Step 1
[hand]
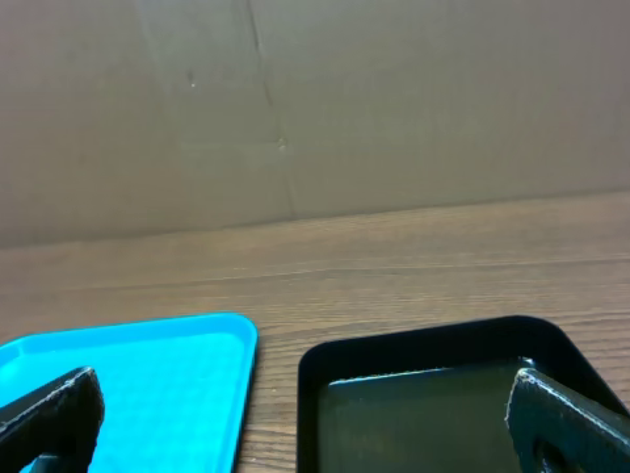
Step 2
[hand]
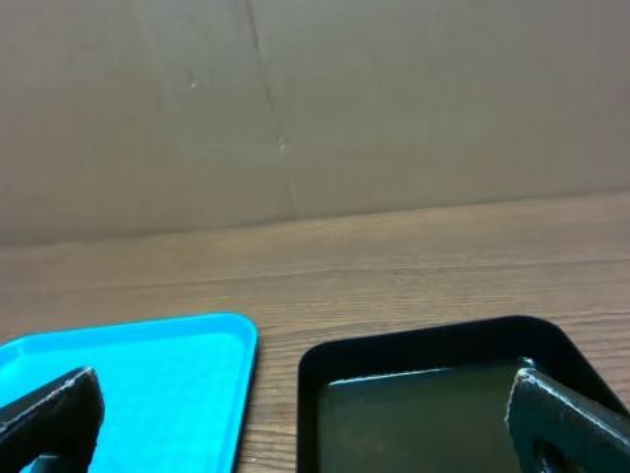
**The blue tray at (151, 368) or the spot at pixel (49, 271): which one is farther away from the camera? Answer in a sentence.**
The spot at pixel (49, 271) is the more distant one.

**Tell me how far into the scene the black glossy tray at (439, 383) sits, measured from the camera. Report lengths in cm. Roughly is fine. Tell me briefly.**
Roughly 32 cm.

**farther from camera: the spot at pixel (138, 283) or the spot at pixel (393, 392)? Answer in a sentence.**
It's the spot at pixel (138, 283).

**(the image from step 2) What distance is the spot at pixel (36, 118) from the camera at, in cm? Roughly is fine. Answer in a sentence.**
It's 64 cm away.

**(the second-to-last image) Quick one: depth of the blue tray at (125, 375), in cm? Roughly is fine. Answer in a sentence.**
Its depth is about 39 cm.

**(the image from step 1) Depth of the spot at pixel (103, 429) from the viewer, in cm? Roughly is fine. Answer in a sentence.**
I'd estimate 34 cm.

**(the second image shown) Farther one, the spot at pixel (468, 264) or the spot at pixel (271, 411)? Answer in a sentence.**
The more distant is the spot at pixel (468, 264).

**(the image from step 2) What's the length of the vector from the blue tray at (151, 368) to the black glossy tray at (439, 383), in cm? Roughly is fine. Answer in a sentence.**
They're about 26 cm apart.

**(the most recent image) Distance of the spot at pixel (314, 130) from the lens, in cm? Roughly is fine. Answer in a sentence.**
It's roughly 59 cm from the lens.

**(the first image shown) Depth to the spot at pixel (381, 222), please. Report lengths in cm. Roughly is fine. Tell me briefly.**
Roughly 61 cm.

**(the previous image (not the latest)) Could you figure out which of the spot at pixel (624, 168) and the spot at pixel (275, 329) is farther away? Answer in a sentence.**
The spot at pixel (624, 168) is farther.

